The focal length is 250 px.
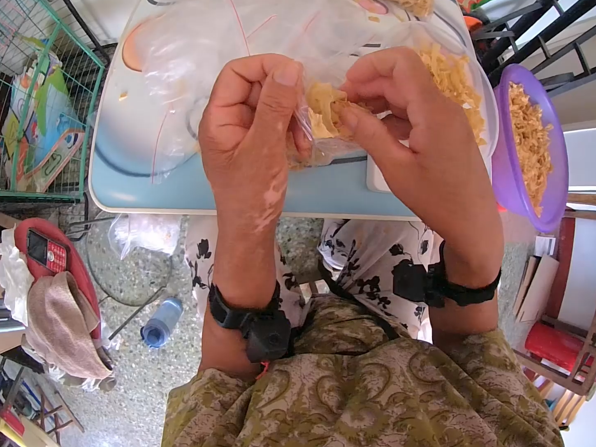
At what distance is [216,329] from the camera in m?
0.23

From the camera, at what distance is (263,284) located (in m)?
0.22

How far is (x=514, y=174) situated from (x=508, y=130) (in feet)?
0.25

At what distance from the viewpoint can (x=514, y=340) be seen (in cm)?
113.8

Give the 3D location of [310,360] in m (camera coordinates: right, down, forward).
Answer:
(0.012, 0.142, 0.235)

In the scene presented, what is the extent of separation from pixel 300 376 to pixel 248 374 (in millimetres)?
59

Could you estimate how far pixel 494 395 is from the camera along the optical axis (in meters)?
0.14

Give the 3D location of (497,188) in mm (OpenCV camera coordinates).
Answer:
(390, -67, 381)

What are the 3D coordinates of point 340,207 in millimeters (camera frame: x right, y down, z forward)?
(52, -20, 307)

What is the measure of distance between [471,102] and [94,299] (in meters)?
0.61

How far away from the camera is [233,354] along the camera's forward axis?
0.739 feet

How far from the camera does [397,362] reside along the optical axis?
0.22 metres

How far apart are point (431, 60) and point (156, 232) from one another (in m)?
0.68

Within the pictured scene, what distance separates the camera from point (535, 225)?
311 millimetres

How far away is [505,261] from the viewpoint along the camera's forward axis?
0.99 meters

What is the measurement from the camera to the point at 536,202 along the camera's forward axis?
396mm
